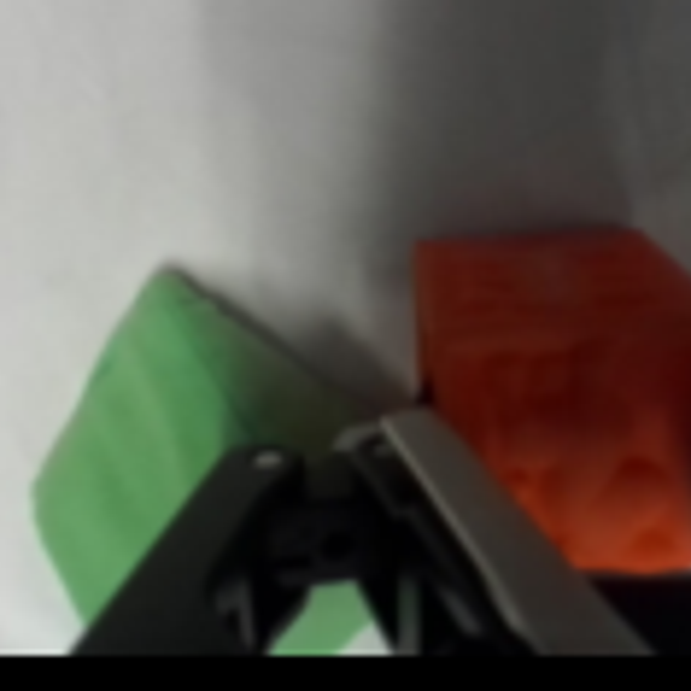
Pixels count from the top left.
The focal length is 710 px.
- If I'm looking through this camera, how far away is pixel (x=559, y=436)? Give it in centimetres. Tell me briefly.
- Somewhere near 12.1 centimetres.
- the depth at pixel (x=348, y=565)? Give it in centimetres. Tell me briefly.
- About 11.2 centimetres.
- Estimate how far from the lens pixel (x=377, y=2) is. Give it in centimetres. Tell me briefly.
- Maybe 15.2 centimetres.
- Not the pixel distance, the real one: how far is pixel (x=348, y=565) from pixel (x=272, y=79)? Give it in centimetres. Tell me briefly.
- Straight line: 10.8 centimetres.
